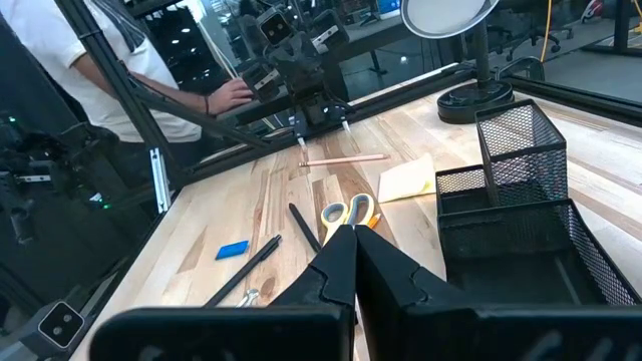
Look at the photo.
Compute the lateral displacement of the organizer @ x=512, y=133 from the center of the fingertips.
Answer: Probably 6.7 inches to the right.
sideways move needed to align with the orange pencil @ x=375, y=219?
Answer: Around 1.9 inches to the right.
Is the gripper going to be short of the organizer @ x=512, y=133 even after moving 20 inches in the direction it points?
Answer: no
how far ahead of the gripper tips is the orange pencil @ x=375, y=219 along its axis
Answer: 10.0 inches ahead.
